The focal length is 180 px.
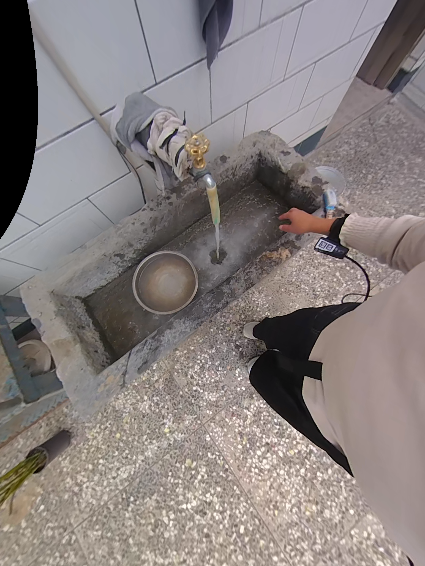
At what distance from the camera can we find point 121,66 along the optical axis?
573 millimetres

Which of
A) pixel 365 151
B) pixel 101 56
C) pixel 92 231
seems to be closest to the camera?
pixel 101 56

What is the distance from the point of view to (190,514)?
3.525ft

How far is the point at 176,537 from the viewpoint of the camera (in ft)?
3.485

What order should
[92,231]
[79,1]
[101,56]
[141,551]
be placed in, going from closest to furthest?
[79,1]
[101,56]
[92,231]
[141,551]

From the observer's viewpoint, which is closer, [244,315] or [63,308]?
[63,308]

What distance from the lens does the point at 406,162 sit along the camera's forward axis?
5.135 feet

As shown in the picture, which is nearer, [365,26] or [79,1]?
[79,1]

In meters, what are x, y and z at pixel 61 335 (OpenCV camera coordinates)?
(-0.485, 0.169, 0.588)

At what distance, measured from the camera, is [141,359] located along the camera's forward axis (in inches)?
22.56

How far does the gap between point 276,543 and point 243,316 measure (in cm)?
126.4

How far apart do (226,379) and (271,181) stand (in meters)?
1.192

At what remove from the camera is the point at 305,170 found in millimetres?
718

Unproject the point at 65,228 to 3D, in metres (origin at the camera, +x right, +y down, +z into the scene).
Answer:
(-0.605, -0.225, 0.753)

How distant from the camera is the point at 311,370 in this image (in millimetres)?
355

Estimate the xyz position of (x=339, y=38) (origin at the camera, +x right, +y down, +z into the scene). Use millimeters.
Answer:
(593, -1142, 852)

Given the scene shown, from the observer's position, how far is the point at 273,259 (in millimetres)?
647

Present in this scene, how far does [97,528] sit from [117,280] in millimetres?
1533

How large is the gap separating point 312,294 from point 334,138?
141.8 centimetres

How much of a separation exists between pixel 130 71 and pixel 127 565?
7.739 ft

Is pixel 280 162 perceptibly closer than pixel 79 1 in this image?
No

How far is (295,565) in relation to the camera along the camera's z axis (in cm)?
100.1

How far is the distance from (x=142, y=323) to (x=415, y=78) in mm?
2791
